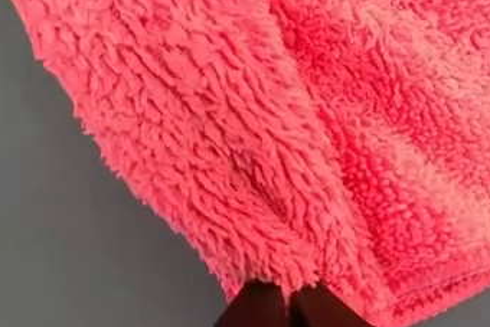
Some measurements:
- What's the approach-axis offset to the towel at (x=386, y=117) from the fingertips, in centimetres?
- 1.5 cm.
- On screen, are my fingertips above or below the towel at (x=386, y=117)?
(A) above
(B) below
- B
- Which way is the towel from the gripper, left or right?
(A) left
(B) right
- B
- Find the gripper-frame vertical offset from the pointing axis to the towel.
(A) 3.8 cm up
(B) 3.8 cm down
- A
